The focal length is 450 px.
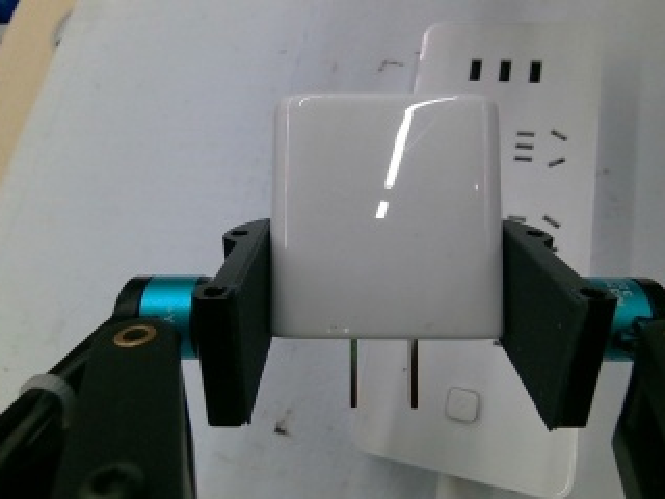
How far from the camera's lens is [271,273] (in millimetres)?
97

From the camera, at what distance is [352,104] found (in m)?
0.09

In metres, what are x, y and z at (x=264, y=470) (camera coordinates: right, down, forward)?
(-0.033, 0.108, 0.219)

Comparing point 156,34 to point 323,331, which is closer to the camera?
point 323,331

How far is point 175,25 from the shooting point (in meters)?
0.32

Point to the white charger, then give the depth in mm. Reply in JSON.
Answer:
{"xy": [385, 213], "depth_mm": 92}

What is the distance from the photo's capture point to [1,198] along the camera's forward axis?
0.32m

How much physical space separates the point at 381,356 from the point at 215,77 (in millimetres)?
215

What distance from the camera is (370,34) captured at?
279 millimetres

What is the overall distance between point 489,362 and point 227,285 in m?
0.14

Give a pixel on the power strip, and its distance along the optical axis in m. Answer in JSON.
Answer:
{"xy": [516, 94], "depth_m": 0.213}

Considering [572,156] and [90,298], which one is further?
[90,298]

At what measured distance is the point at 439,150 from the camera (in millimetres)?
92

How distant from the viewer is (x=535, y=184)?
0.652 feet

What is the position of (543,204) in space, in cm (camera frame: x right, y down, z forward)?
(9.3, -2.0, 19.5)

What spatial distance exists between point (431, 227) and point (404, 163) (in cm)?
1.4

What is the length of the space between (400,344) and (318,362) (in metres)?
0.05

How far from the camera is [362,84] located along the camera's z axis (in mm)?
270

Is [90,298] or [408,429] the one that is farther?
[90,298]
